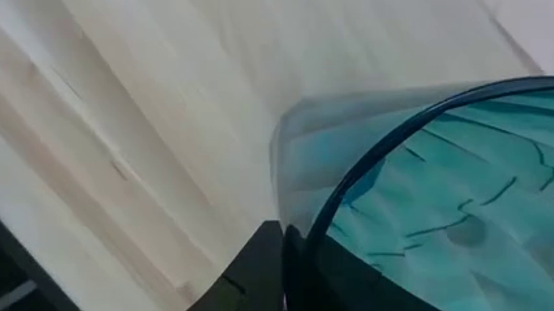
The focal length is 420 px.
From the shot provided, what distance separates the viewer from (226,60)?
26.8 cm

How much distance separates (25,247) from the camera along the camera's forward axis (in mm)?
388

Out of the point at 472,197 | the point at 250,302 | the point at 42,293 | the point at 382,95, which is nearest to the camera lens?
the point at 250,302

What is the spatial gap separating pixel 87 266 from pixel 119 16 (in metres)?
0.228

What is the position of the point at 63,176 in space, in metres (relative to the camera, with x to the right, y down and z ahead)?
(-0.187, 0.018, 0.361)

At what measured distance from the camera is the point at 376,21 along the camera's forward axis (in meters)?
0.249

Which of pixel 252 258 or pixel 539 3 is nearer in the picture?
pixel 252 258

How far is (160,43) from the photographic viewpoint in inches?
10.77

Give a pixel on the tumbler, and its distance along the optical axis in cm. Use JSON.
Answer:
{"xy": [480, 221], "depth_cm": 16.5}

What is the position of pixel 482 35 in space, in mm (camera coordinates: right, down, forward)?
(115, -67, 243)

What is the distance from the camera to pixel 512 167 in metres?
0.160

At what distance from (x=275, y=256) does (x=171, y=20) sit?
224mm

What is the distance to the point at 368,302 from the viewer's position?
67mm

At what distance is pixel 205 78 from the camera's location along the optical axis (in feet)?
0.894

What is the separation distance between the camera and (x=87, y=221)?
365mm

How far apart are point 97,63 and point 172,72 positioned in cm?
9.6

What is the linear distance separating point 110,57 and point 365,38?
167mm
